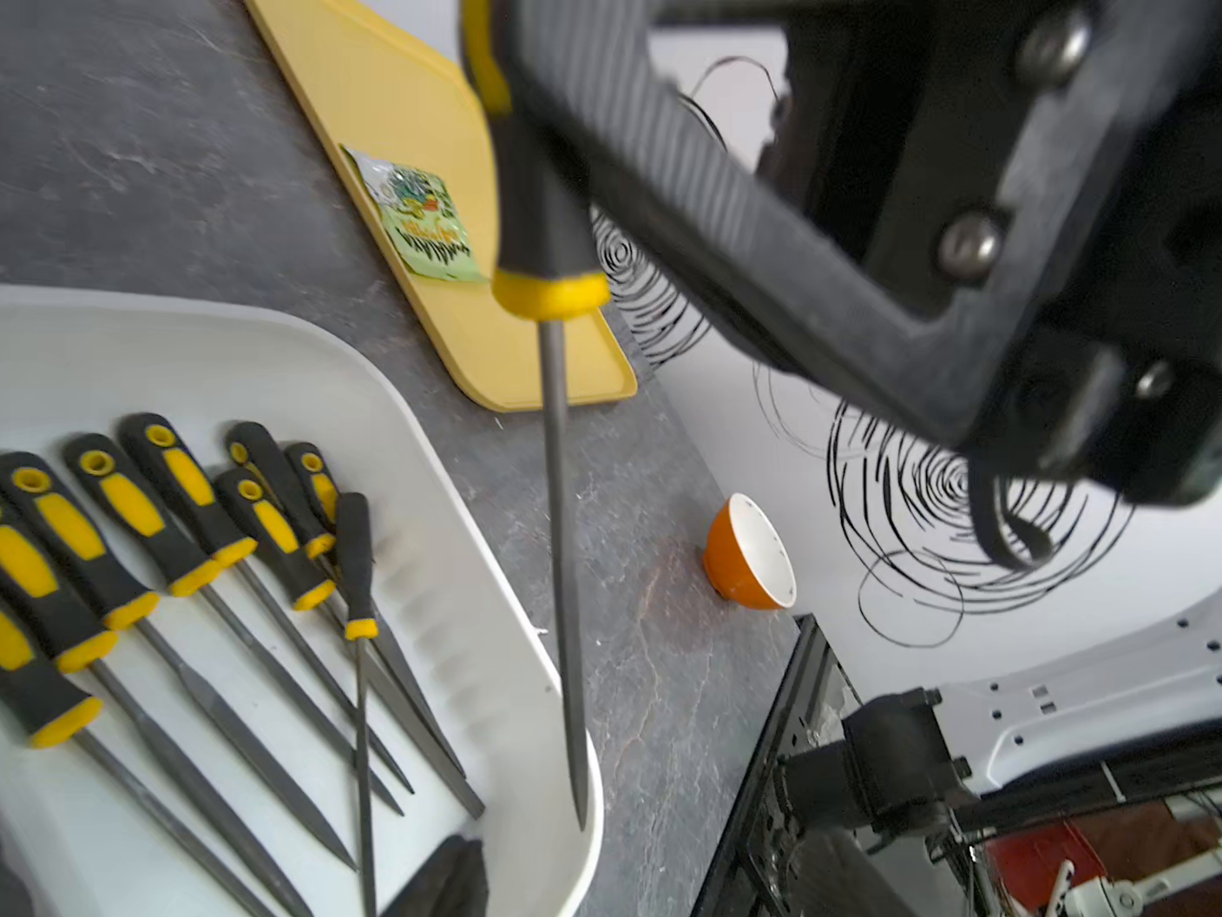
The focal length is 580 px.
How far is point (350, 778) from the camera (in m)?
0.237
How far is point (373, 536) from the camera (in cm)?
28.1
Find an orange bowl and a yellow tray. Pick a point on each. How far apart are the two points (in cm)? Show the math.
Orange bowl: pixel (755, 580), depth ≈ 54.0 cm
Yellow tray: pixel (390, 102), depth ≈ 49.3 cm
Difference in the image plane ≈ 49.9 cm
Depth difference = 54.0 − 49.3 = 4.7 cm
Distance = √(difference in the image plane² + depth difference²) = √(49.9² + 4.7²) = 50.1 cm
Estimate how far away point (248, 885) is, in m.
0.196
